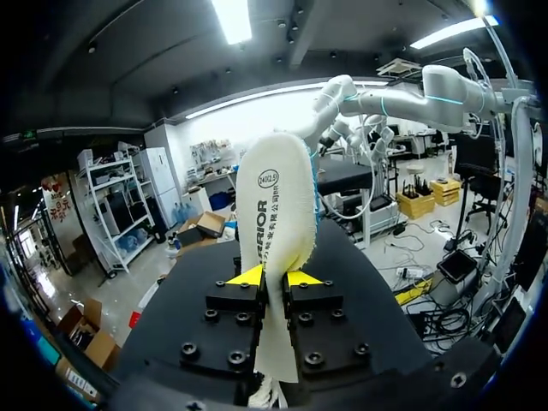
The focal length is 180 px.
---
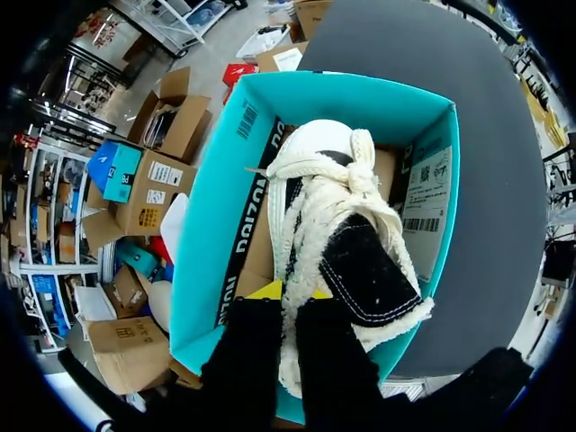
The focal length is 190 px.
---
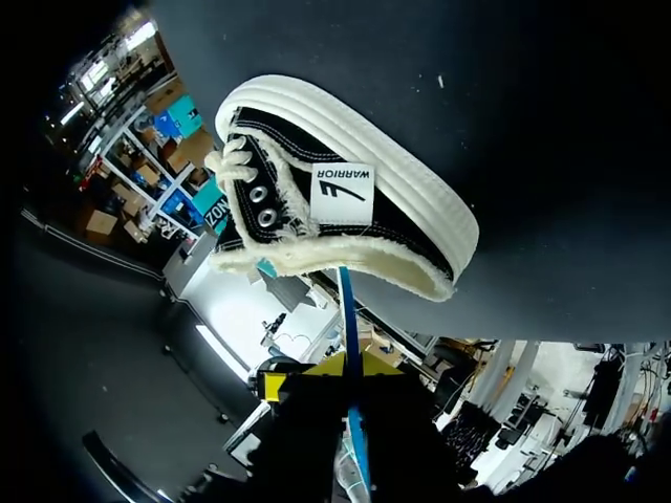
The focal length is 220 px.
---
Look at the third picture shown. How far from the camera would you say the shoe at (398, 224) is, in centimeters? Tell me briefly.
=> The shoe at (398, 224) appears at a camera distance of 12cm.
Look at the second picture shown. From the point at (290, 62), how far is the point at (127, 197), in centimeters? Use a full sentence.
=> The point at (127, 197) lies at a distance from the point at (290, 62) of about 105cm.
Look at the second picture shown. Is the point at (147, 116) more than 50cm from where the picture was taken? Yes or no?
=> yes
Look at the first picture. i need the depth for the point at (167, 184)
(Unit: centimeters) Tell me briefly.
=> The point at (167, 184) sits 362cm from the camera.
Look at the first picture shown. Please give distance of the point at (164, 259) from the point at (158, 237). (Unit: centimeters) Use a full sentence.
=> From the point at (164, 259) to the point at (158, 237) it is 87cm.
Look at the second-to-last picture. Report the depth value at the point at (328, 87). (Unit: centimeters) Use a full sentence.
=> The photo places the point at (328, 87) at a depth of 16cm.
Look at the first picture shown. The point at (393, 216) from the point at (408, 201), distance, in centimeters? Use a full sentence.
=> The real-world distance between the point at (393, 216) and the point at (408, 201) is approximately 38cm.
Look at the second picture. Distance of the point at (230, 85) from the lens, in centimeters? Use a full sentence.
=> The photo places the point at (230, 85) at a depth of 117cm.
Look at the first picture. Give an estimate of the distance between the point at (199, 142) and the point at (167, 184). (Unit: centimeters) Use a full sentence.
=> The straight-line distance between the point at (199, 142) and the point at (167, 184) is 153cm.
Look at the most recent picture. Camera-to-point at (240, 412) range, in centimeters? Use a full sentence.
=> The estimated depth of the point at (240, 412) from the camera is 299cm.
